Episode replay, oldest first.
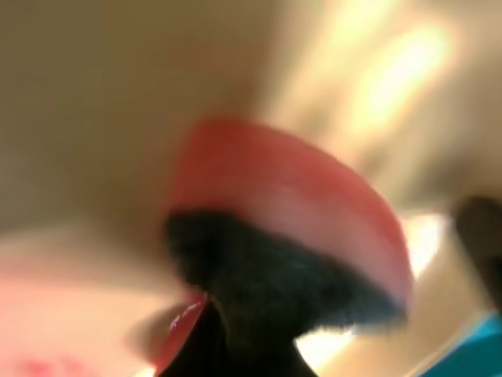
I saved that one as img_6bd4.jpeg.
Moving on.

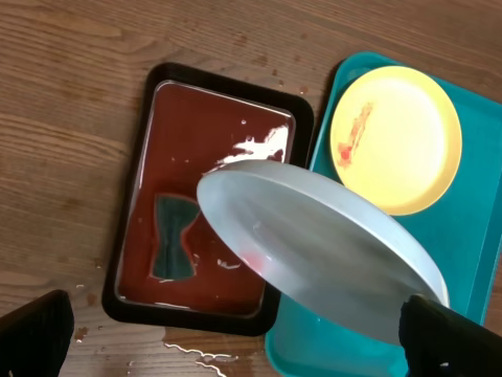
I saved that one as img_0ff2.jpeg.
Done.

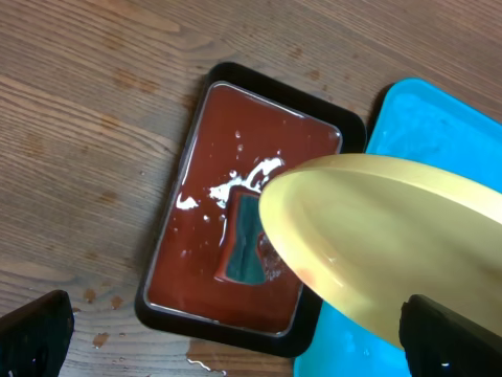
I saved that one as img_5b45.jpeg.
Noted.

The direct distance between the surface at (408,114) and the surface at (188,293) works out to 34.7 centimeters.
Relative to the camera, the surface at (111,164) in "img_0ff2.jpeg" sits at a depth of 36.9 centimeters.
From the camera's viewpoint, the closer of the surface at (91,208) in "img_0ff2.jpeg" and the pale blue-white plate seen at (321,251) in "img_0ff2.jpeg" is the pale blue-white plate seen at (321,251) in "img_0ff2.jpeg".
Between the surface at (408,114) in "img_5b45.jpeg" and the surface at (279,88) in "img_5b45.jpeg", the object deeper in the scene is the surface at (408,114) in "img_5b45.jpeg".
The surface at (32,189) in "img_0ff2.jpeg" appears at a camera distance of 34.9 centimeters.
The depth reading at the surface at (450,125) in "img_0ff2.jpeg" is 45.5 centimeters.
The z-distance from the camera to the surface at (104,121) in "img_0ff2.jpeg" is 36.7 centimeters.
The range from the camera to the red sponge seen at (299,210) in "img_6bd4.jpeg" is 8.0 centimeters.
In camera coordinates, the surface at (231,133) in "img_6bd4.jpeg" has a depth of 7.5 centimeters.
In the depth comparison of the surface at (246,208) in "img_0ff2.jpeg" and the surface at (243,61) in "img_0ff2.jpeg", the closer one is the surface at (246,208) in "img_0ff2.jpeg".
